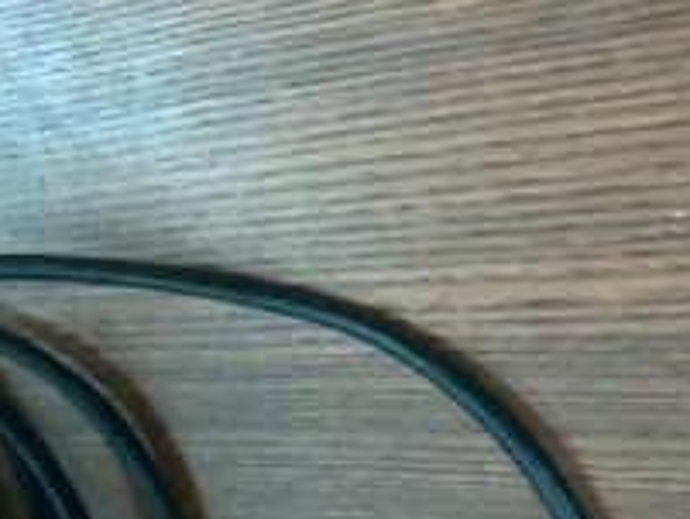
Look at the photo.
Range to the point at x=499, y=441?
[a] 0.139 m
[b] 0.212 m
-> [b]
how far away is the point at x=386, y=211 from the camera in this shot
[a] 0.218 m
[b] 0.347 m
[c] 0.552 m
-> [a]
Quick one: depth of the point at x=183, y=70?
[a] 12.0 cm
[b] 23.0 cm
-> [b]
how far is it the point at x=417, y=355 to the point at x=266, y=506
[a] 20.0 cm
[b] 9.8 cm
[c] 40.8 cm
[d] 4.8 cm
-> [d]
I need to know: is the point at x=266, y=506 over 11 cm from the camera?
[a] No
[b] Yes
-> [b]
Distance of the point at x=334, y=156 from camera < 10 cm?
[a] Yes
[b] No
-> [b]
